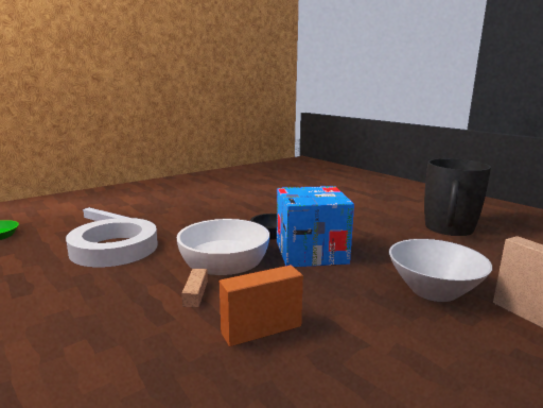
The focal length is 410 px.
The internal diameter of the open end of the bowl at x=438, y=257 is 9.9 cm.
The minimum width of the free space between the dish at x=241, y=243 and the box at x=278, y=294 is 9.4 cm.
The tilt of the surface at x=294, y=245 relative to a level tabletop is 90°.
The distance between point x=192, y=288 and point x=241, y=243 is 15.1 cm.
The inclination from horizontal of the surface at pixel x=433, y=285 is 59°.
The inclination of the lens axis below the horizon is 18°.
